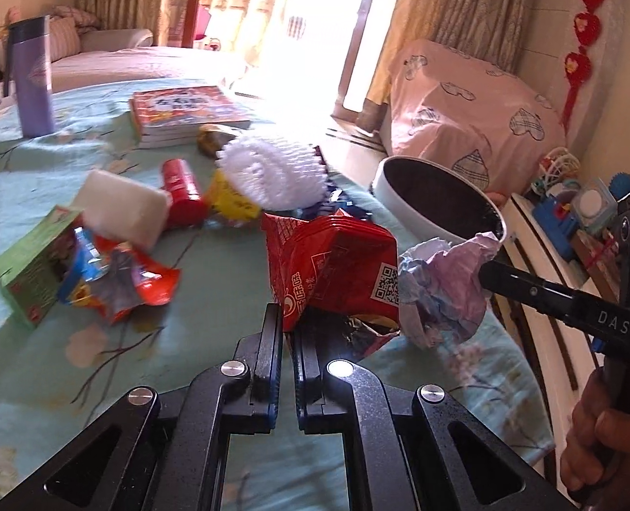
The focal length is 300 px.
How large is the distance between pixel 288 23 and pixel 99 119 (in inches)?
132.93

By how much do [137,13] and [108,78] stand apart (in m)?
1.270

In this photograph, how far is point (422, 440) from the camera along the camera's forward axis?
6.1 cm

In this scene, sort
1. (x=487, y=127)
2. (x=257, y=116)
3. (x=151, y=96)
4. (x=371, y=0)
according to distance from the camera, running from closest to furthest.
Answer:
(x=151, y=96)
(x=257, y=116)
(x=487, y=127)
(x=371, y=0)

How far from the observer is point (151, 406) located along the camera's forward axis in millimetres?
60

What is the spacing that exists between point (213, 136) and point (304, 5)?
348.6cm

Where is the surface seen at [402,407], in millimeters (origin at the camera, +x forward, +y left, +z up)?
(72, -25, -42)

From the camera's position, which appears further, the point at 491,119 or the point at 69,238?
the point at 491,119

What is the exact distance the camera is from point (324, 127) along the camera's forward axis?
1993mm

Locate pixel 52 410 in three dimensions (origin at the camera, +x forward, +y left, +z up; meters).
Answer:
(0.106, 0.148, -0.096)

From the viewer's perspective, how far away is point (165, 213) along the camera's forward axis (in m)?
0.212

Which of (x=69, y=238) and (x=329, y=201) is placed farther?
(x=329, y=201)

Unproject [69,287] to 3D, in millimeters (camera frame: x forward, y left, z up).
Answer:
(134, 145, -22)

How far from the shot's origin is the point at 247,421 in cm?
6.8

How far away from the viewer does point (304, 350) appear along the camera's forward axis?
9.4 centimetres

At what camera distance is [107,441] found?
0.048 metres

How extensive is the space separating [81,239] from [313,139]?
1.772m

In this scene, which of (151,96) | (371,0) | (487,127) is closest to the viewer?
(151,96)

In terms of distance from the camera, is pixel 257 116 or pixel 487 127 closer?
pixel 257 116

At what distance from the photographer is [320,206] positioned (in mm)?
249

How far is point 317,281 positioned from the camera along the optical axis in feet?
0.355

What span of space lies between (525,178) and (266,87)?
7.655 feet

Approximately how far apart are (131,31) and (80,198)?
236.6cm
